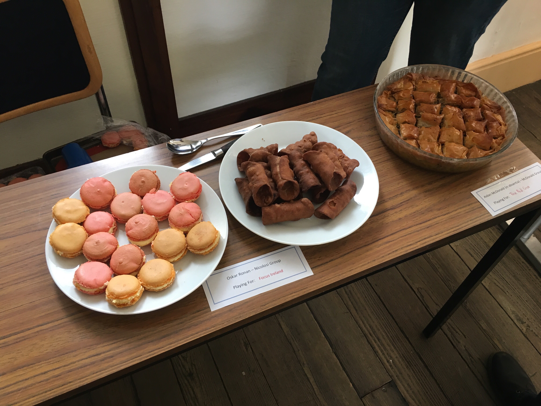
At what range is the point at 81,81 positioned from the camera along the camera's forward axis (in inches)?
43.7

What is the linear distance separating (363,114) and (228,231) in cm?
51

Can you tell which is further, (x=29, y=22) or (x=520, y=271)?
(x=520, y=271)

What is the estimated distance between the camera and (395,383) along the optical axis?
1.27m

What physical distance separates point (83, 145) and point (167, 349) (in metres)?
0.95

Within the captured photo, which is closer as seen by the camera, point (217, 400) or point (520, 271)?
point (217, 400)

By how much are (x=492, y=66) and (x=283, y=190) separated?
185cm

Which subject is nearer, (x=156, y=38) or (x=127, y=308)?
(x=127, y=308)

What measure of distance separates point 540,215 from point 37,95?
1.38 meters

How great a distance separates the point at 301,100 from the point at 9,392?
1.60 m

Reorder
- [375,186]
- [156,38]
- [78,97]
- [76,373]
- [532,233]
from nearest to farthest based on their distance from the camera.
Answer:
1. [76,373]
2. [375,186]
3. [78,97]
4. [156,38]
5. [532,233]

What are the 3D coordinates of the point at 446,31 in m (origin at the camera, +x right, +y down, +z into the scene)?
(0.50, -0.49, 1.10)

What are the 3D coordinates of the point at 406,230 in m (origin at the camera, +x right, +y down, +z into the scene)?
(0.29, 0.06, 0.84)

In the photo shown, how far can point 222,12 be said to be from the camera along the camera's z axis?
1407 mm

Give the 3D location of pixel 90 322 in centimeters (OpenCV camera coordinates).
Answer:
(-32, 21, 68)

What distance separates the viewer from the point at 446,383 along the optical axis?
1.28 metres

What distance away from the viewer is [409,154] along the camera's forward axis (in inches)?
35.9

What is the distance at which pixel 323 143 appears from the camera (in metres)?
0.85

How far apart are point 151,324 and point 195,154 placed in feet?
1.35

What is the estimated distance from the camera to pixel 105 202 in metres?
0.77

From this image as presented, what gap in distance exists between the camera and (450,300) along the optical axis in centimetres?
121

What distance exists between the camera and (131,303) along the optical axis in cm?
67

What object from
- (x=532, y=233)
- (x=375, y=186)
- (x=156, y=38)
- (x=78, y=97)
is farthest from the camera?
(x=532, y=233)
